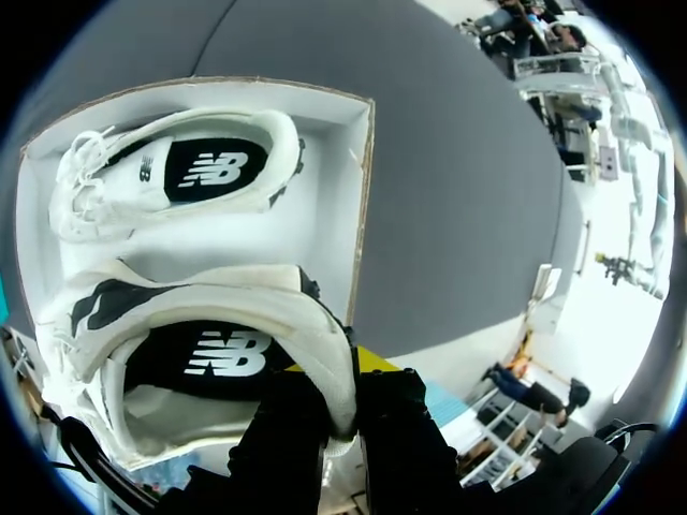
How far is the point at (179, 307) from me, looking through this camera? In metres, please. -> approximately 0.076 metres
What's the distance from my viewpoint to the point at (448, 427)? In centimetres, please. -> approximately 132.3 centimetres
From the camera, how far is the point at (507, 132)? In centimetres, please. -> approximately 35.1 centimetres
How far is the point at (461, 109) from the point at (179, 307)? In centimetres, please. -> approximately 44.2 centimetres
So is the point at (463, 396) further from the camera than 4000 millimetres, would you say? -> no
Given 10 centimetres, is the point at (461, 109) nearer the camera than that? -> no
